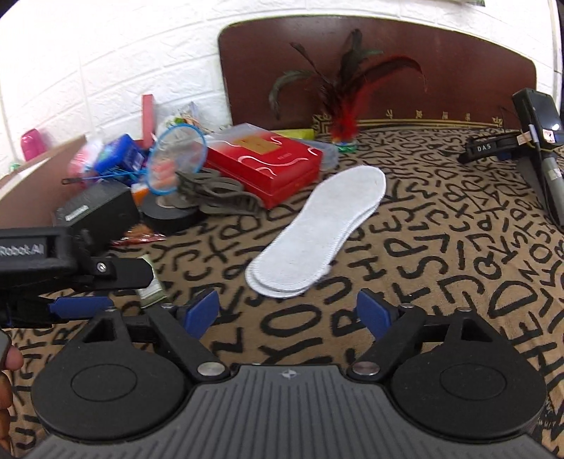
Which has the larger distance to the camera, point [313, 18] or point [456, 424]? point [313, 18]
need distance point [373, 54] to point [456, 424]
In cm, please. approx. 44.0 cm
Point [209, 161] or point [367, 359], farther from camera? point [209, 161]
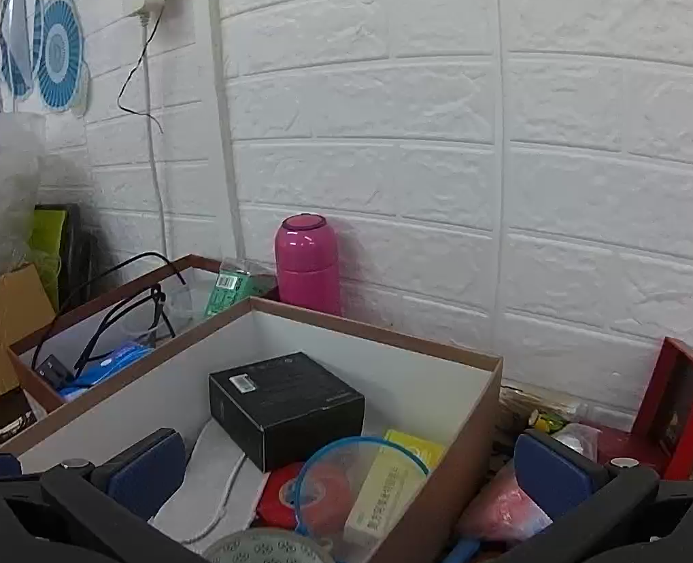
Which has the larger distance to the camera, point [672, 421] or point [64, 357]? point [64, 357]
need distance point [415, 334] to point [64, 357]
In cm, please. approx. 39.6 cm
Point [415, 334] or point [97, 423], farther from camera? point [415, 334]
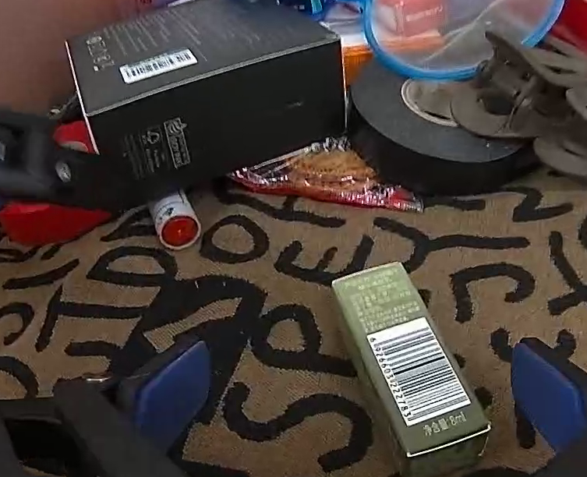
Which has the larger distance to the camera, point [586, 128] or point [261, 475]? point [586, 128]
need distance point [8, 371] to point [158, 143]
In cm, please. approx. 10.0 cm
Point [91, 418] or point [8, 371], farther from camera? point [8, 371]
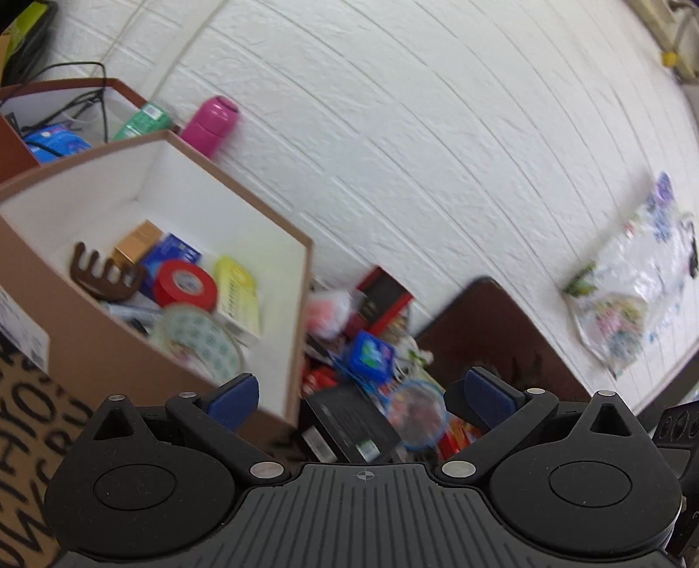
Which has the larger distance to the camera, point [633, 337] or point [441, 33]? point [633, 337]
need distance point [474, 265] to point [559, 77]
In cm, please. approx. 39.7 cm
